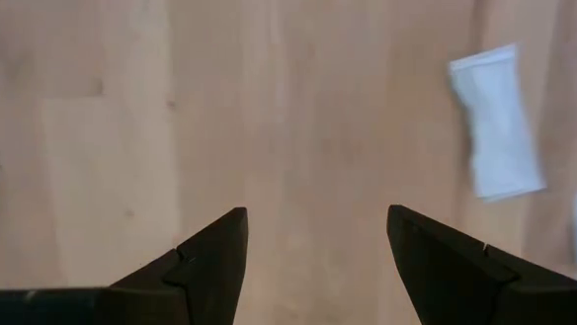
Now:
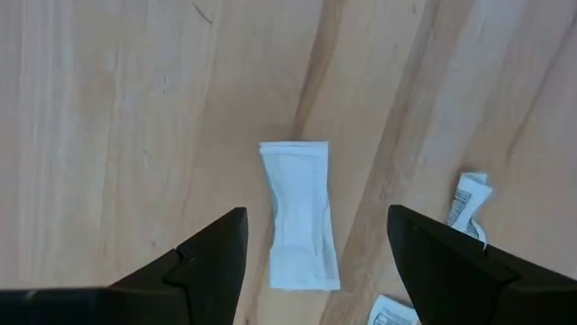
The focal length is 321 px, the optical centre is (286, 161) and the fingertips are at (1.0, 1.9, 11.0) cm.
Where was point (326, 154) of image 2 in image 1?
[514, 55]
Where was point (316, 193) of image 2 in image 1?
[510, 94]
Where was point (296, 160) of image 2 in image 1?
[488, 67]
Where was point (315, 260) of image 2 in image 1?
[517, 160]
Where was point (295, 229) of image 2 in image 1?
[494, 134]
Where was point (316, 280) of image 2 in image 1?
[521, 180]
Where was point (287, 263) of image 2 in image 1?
[490, 169]
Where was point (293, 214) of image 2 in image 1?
[491, 120]
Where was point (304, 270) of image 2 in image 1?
[509, 173]
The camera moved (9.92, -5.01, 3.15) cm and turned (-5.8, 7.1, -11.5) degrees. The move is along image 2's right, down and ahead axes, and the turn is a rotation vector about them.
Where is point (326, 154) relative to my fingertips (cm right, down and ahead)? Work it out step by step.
In image 1: (514, 55)
Lens distortion: small
Corrected for the turn = (514, 55) rotated by (5.8, -7.1, 11.5) degrees = (483, 70)
Disparity in x = 483 - 326 = 157 px
Pixels from centre = 483 - 286 = 197 px
Depth = (focal length × move right - pixels from centre × move ahead) / disparity = (321 × 9.92 - 197 × 3.15) / 157 = (3184.32 - 620.55) / 157 = 2563.77 / 157 = 16.3 cm
Right of the camera = (x - centre x) × depth / focal length = (326 - 286) × 16.3 / 321 = 2.0 cm
Down from the camera = (y - centre y) × depth / focal length = (154 - 161) × 16.3 / 321 = -0.4 cm
Offset = (right, down, depth) - fingertips = (2.0, -0.4, 16.3) - (1.0, 1.9, 11.0) = (1.0, -2.3, 5.3) cm
Would the fingertips close on that exact spot? no
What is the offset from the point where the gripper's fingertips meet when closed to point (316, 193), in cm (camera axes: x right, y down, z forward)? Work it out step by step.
In image 1: (510, 94)
Lens distortion: small
Corrected for the turn = (510, 94) rotated by (5.8, -7.1, 11.5) degrees = (470, 106)
Disparity in x = 470 - 316 = 154 px
Pixels from centre = 470 - 286 = 184 px
Depth = (focal length × move right - pixels from centre × move ahead) / disparity = (321 × 9.92 - 184 × 3.15) / 154 = (3184.32 - 579.6) / 154 = 2604.72 / 154 = 16.9 cm
Right of the camera = (x - centre x) × depth / focal length = (316 - 286) × 16.9 / 321 = 1.6 cm
Down from the camera = (y - centre y) × depth / focal length = (193 - 161) × 16.9 / 321 = 1.7 cm
Offset = (right, down, depth) - fingertips = (1.6, 1.7, 16.9) - (1.0, 1.9, 11.0) = (0.6, -0.2, 5.9) cm
Would the fingertips close on that exact spot? no
